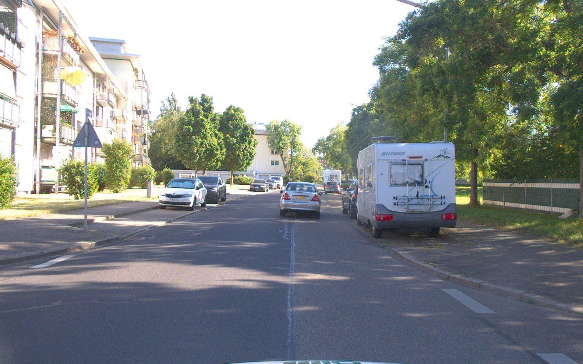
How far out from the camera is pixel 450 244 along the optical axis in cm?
1251

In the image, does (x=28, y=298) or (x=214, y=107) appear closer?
(x=28, y=298)

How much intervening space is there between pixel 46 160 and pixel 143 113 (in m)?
44.1

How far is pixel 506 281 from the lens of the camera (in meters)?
7.68

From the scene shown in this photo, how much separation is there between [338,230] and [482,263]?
683 centimetres

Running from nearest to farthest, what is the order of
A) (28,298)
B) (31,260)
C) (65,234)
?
(28,298), (31,260), (65,234)

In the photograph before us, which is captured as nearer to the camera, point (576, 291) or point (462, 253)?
point (576, 291)

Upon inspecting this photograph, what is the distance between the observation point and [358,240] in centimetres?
1352

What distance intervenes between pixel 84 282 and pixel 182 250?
326cm

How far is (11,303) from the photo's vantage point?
5940 mm

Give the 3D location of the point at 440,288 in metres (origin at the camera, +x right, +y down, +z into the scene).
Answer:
(2.16, 1.57, 7.35)

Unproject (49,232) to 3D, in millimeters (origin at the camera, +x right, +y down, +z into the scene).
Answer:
(-6338, 1315, 12609)

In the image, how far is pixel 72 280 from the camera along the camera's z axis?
7.27 m

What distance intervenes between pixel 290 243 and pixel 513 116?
10.6m

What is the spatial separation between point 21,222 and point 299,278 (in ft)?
33.9

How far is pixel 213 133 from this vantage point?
6286cm

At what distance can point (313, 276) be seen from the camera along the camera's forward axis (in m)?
7.78

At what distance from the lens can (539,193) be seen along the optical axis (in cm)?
2321

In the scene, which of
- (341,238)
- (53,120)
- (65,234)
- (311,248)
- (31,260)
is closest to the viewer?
(31,260)

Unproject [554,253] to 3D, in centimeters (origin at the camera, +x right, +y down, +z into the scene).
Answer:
(537, 148, 1018)

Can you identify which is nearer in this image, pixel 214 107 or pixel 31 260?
pixel 31 260

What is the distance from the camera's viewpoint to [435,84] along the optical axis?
55.1 ft

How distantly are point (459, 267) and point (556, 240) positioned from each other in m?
4.70
